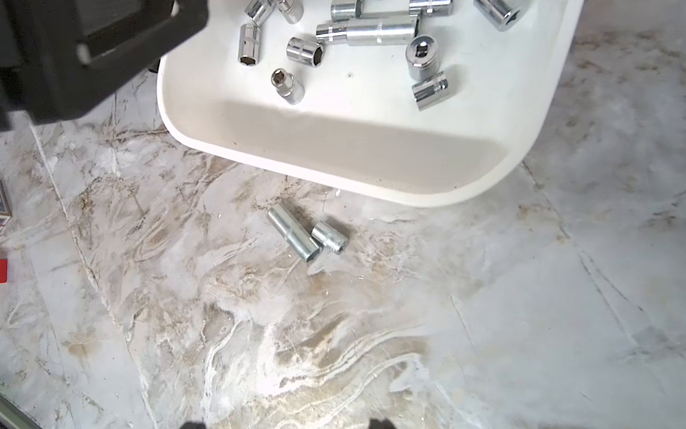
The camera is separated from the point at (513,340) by 0.228 meters.
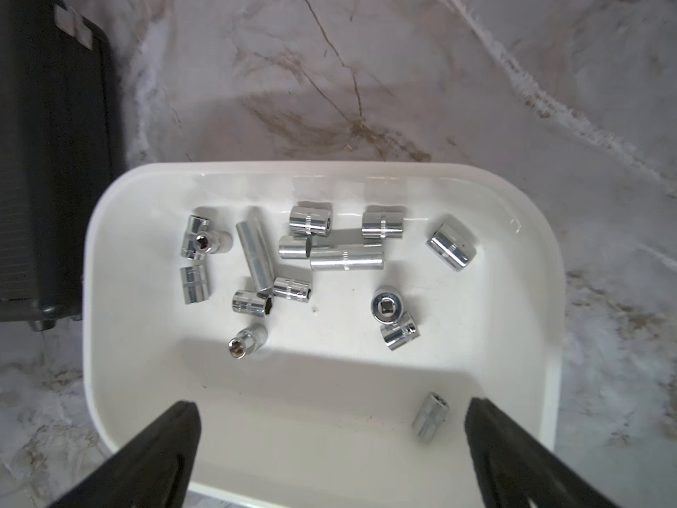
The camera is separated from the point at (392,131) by 0.192 meters.
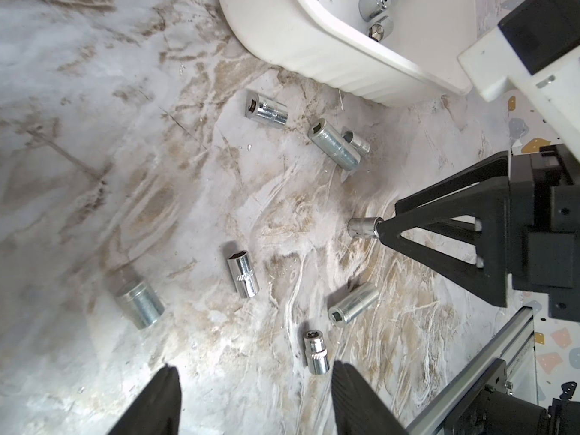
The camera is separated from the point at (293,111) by 0.220 meters.
